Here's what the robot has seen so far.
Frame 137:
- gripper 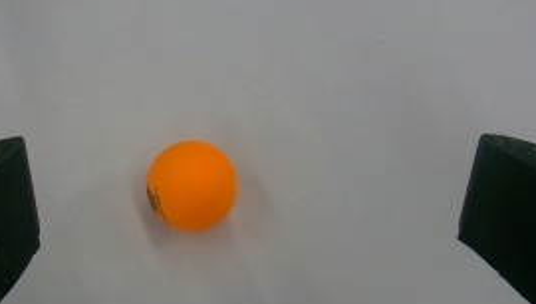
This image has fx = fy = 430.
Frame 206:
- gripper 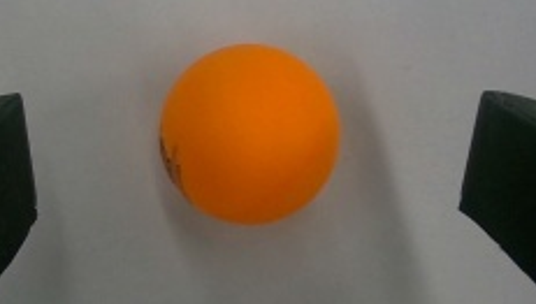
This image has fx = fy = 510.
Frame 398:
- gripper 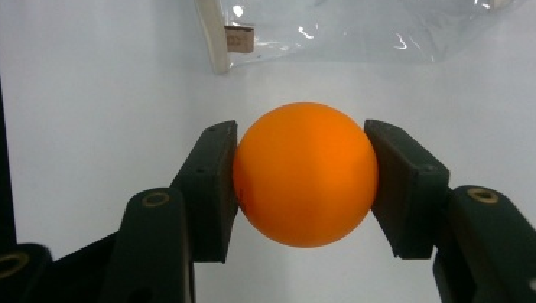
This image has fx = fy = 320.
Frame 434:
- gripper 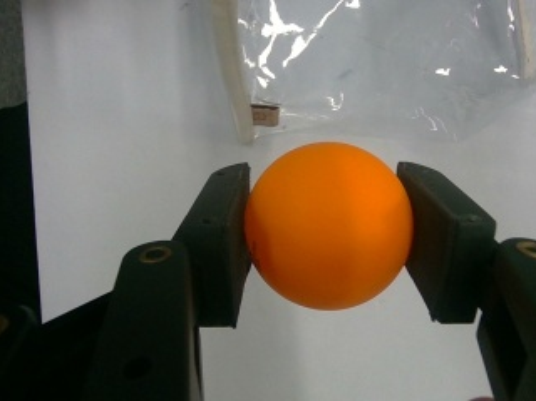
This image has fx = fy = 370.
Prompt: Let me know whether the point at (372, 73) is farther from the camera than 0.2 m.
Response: yes

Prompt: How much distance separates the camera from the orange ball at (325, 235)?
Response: Around 0.08 m.

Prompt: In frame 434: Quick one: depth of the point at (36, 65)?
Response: Roughly 0.31 m.

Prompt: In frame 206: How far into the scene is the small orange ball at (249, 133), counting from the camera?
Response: Close to 0.10 m.

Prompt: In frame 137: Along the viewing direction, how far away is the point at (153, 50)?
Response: I'd estimate 0.24 m.

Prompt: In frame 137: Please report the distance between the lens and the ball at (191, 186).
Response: Close to 0.17 m.

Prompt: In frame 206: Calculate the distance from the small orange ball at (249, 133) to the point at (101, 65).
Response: Approximately 0.06 m.

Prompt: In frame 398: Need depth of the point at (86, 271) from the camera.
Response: Close to 0.07 m.

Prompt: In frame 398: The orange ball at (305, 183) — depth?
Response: About 0.08 m.

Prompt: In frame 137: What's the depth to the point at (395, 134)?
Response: The point at (395, 134) sits about 0.24 m away.

